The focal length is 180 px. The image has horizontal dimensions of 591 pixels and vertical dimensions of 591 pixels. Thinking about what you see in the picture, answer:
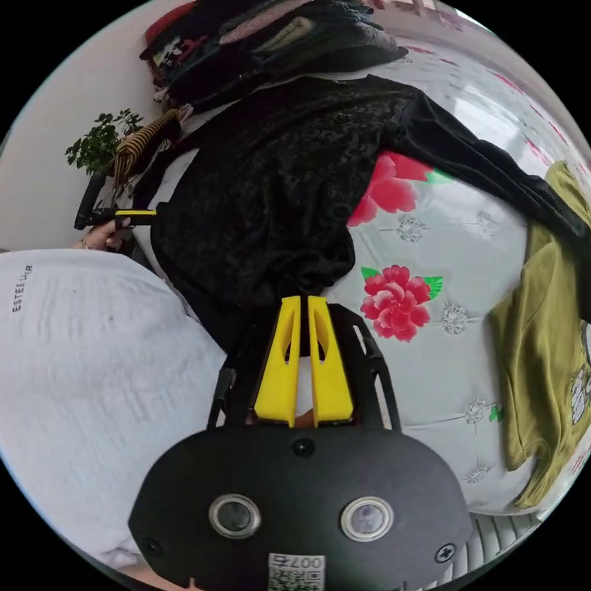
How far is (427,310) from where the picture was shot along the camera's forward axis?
182 millimetres

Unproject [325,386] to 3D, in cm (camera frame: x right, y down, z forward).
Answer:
(1.1, 3.5, 6.5)

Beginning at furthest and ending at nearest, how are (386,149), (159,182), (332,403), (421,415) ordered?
(159,182) → (386,149) → (421,415) → (332,403)

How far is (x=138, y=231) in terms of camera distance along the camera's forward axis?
478 mm

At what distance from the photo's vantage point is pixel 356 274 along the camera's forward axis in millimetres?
217

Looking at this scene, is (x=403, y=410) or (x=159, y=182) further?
(x=159, y=182)

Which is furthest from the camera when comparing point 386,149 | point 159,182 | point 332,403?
point 159,182

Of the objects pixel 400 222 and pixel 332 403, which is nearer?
pixel 332 403

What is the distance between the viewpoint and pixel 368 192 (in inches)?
8.86

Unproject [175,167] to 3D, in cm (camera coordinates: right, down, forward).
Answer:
(-39.5, -42.8, 45.3)

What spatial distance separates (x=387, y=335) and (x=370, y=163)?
243 millimetres

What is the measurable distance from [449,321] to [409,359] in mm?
65

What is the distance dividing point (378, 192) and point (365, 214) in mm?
42

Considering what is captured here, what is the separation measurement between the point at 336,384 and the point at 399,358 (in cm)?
16.2

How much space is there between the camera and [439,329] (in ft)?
0.571

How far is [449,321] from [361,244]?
0.144 metres

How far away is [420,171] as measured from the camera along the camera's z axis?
20.0 cm

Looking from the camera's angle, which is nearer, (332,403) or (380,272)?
(332,403)

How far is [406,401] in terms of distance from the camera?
0.172m

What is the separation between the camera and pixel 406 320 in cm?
19.0

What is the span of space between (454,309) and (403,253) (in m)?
0.093

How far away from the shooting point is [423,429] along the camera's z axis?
15.7 cm

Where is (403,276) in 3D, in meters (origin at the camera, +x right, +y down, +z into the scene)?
(0.127, -0.023, 0.197)
